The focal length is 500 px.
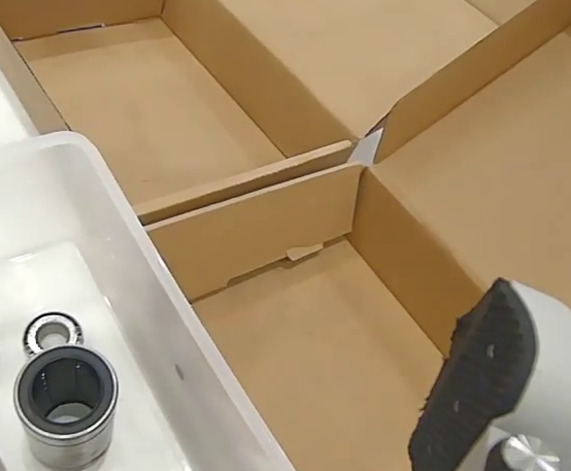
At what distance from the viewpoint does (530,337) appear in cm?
8.8

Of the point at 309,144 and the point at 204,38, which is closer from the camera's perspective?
the point at 309,144

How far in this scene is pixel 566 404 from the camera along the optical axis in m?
0.08

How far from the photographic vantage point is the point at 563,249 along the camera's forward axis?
13.82 inches

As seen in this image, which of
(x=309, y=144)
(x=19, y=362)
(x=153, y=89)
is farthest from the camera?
(x=153, y=89)

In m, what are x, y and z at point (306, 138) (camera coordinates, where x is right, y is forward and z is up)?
(0.016, 0.464, 0.088)

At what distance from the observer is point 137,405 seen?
304mm

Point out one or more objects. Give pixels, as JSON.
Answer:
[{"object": "dark cylindrical sleeve bearing", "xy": [66, 411]}]

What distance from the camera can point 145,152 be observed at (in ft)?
1.44

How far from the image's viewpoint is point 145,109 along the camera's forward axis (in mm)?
474

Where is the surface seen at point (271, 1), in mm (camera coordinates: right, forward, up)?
(-16, 514, 235)

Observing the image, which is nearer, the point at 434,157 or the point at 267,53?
the point at 434,157

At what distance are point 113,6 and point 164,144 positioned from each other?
197 mm

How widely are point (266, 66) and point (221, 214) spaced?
0.21m

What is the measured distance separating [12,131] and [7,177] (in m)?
0.15

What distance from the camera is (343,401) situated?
0.34 m

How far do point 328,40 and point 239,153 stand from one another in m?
0.14

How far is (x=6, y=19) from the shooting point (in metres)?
0.46
